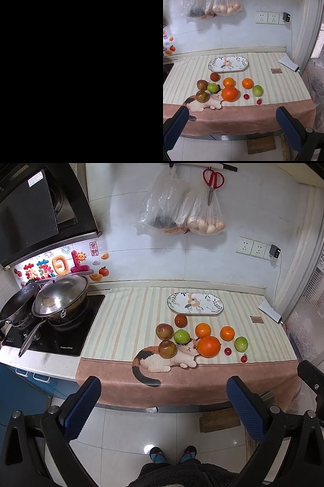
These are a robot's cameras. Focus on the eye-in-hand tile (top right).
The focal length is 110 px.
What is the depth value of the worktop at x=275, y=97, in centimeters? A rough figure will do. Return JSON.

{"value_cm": 54}

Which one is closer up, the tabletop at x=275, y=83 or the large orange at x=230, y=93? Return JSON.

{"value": "large orange"}

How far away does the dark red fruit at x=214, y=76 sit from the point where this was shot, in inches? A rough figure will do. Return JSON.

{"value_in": 25}

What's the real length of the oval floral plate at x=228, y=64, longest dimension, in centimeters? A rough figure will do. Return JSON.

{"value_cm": 28}

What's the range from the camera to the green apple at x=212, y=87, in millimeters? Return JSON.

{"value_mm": 577}

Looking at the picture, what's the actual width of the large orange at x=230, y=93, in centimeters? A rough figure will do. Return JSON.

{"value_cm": 9}

